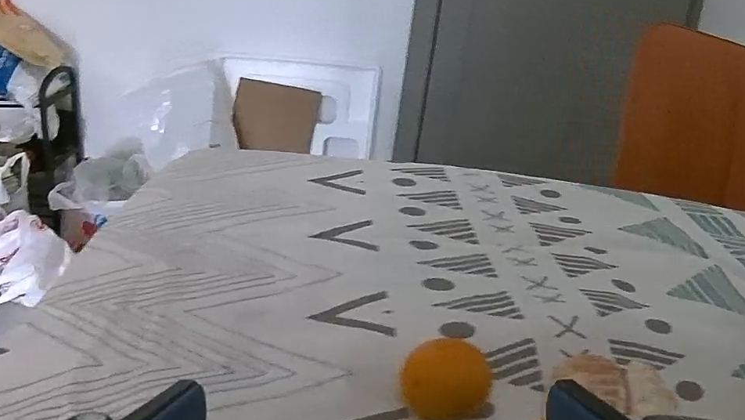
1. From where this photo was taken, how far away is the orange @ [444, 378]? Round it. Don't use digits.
Twenty-three centimetres.
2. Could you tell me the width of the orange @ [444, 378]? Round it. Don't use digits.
Four centimetres.
